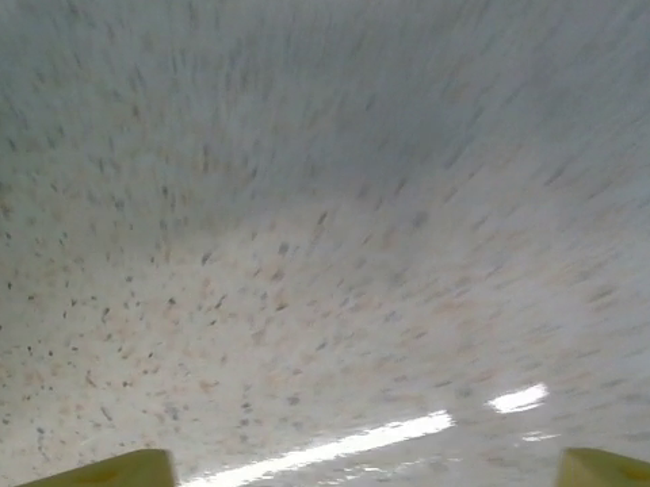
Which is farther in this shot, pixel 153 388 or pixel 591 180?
pixel 153 388

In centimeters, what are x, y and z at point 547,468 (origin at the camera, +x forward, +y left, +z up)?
(18.8, -8.3, -8.4)

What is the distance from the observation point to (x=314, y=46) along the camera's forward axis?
0.616 ft

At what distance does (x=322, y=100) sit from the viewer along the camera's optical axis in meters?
0.189

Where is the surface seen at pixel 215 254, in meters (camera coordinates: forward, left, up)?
(0.196, 0.039, -0.004)

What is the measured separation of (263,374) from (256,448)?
0.030 metres

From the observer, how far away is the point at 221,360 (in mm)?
199

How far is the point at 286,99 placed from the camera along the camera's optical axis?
190mm

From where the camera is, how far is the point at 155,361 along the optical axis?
20.1 centimetres

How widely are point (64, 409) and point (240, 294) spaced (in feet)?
0.276

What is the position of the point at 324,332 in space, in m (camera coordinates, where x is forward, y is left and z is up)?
(0.194, 0.000, -0.033)

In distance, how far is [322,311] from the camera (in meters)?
0.193

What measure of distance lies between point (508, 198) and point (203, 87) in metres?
0.114

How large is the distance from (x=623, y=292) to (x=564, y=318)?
0.075 ft

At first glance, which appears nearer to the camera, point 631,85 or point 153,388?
point 631,85

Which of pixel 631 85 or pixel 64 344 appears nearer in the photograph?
pixel 631 85

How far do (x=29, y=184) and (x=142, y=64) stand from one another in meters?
0.061

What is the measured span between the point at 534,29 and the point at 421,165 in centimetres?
5.9

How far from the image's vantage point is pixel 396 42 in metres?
0.185

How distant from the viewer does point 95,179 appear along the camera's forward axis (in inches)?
7.83

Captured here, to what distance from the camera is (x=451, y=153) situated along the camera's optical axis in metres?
0.185
